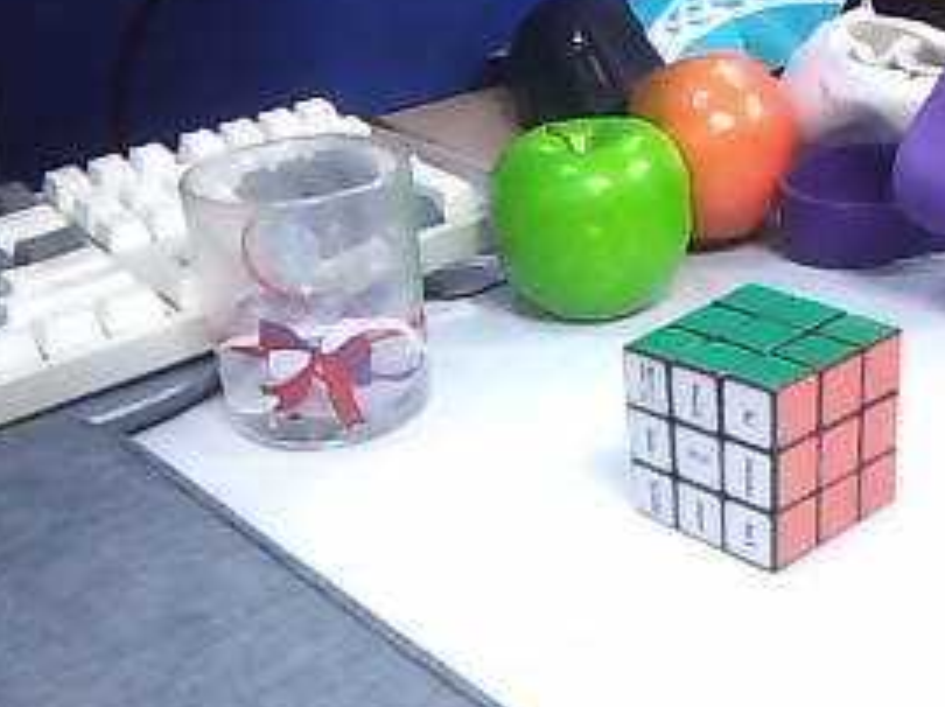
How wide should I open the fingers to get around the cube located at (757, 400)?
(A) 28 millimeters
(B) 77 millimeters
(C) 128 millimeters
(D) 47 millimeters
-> (B) 77 millimeters
